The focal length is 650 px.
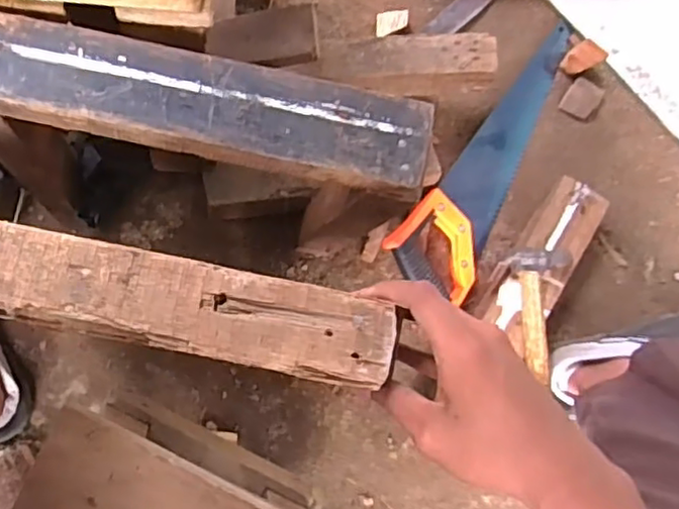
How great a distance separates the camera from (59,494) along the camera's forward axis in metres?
0.44

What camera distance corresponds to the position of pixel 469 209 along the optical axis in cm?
85.3

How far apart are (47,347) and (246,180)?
305 millimetres

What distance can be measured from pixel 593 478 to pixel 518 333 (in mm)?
440

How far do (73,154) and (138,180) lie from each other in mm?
82

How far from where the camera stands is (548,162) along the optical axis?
2.948 feet

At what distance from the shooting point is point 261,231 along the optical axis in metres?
0.79

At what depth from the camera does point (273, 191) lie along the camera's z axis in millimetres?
743

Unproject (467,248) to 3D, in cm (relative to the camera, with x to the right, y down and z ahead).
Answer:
(15.1, -0.7, 83.1)

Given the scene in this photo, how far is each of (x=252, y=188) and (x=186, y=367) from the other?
22.7 cm

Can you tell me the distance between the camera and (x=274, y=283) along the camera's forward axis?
1.269 ft

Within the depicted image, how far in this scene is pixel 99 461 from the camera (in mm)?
446

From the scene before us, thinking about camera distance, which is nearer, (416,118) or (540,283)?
(416,118)

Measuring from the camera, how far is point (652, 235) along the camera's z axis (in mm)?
920

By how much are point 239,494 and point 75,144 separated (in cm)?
44.9

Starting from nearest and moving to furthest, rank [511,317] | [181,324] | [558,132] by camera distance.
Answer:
[181,324] < [511,317] < [558,132]

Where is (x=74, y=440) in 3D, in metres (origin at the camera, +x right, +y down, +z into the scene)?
(-0.191, 0.135, 0.442)

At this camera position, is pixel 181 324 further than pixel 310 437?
No

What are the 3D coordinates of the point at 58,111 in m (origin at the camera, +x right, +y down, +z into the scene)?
(-0.170, -0.087, 0.369)

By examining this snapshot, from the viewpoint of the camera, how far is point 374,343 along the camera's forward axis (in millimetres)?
394

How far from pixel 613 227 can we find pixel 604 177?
68 mm

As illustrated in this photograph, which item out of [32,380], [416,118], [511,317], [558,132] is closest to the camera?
[416,118]

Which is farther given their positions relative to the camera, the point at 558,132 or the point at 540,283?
the point at 558,132
